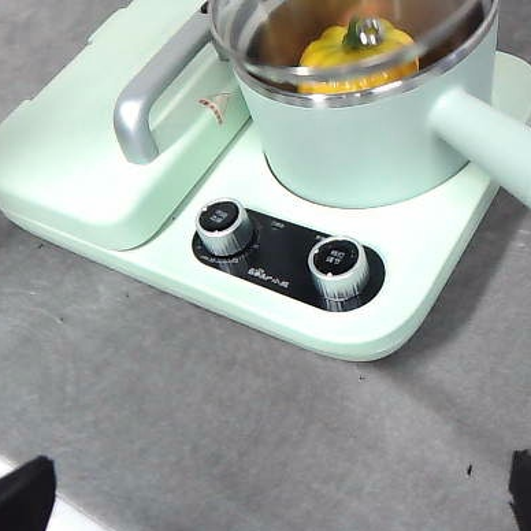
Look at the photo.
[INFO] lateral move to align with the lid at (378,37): right by 59 mm
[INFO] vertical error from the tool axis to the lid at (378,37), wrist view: up by 100 mm
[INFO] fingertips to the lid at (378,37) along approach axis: 315 mm
